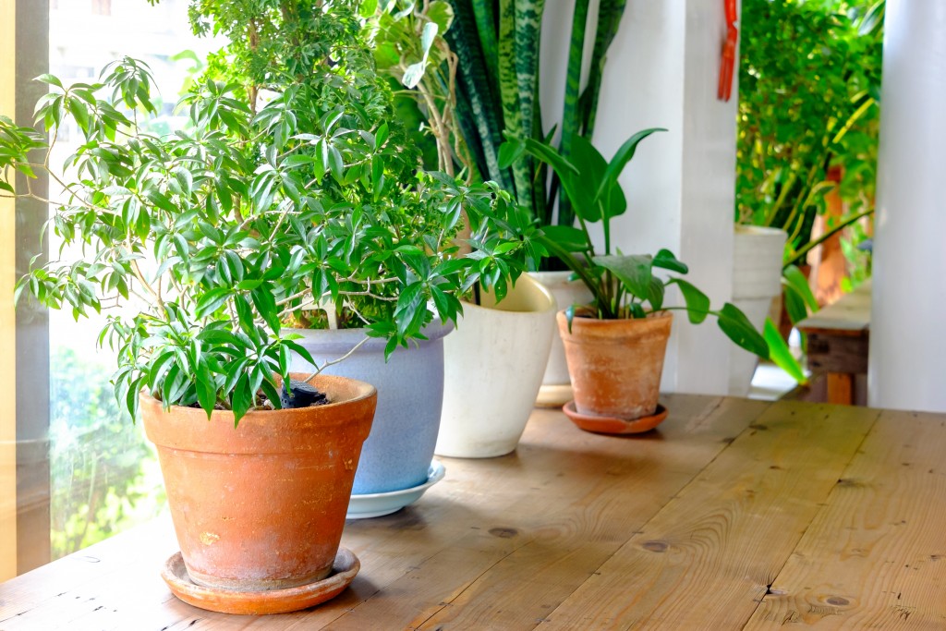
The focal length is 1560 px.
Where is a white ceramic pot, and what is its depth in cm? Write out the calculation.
Pixel: (495, 371)
Opposite edges: (463, 457), (528, 277)
Apparent span = sqrt((528 - 463)^2 + (457 - 277)^2) = 191 px
True span: about 22.0 cm
Distance = focal length * true span / apparent span = 1560 * 22.0 / 191 = 179.7 cm
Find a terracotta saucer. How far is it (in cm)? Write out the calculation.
Pixel: (261, 597)
Opposite edges: (174, 593), (350, 582)
Apparent span = sqrt((350 - 174)^2 + (593 - 582)^2) = 176 px
True span: about 15.1 cm
Distance = focal length * true span / apparent span = 1560 * 15.1 / 176 = 133.8 cm
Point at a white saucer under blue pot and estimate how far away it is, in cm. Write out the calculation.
Pixel: (392, 498)
Opposite edges: (345, 516), (445, 472)
Apparent span = sqrt((445 - 345)^2 + (516 - 472)^2) = 109 px
True span: about 11.2 cm
Distance = focal length * true span / apparent span = 1560 * 11.2 / 109 = 160.3 cm
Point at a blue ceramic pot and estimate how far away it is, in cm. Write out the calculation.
Pixel: (395, 401)
Opposite edges: (361, 329), (417, 484)
Apparent span = sqrt((417 - 361)^2 + (484 - 329)^2) = 165 px
True span: about 16.5 cm
Distance = focal length * true span / apparent span = 1560 * 16.5 / 165 = 156.0 cm
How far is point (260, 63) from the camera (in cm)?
153.0
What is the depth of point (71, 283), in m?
1.308
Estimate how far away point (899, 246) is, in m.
2.481
